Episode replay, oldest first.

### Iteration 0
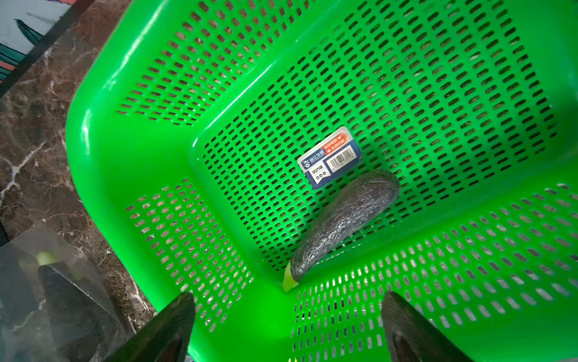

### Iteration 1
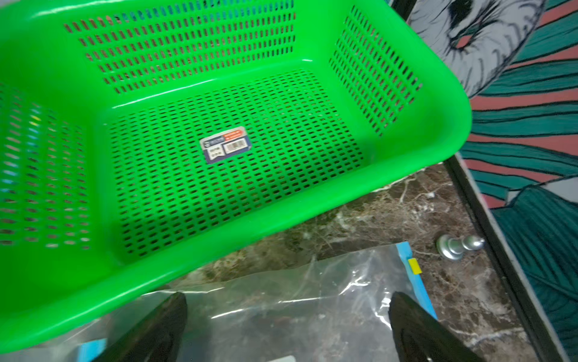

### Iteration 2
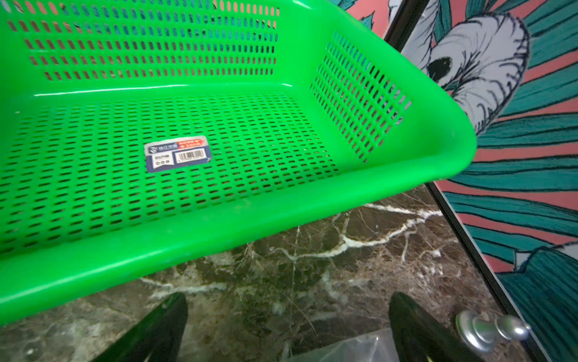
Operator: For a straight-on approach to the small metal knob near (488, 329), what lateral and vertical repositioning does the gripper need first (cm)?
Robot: Move 16.5 centimetres right and 8.3 centimetres down.
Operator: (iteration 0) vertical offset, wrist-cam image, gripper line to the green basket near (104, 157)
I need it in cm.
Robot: A correction of 3.6 centimetres up.
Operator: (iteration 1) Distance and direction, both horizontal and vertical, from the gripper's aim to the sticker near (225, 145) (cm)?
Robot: Shift 7.6 centimetres left and 2.0 centimetres up.
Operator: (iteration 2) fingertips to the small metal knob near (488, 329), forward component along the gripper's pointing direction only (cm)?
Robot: Approximately 3.8 centimetres.
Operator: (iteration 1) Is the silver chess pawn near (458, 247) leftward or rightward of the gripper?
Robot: Going by the photo, right.
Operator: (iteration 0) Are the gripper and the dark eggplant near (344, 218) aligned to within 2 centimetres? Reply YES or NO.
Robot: NO
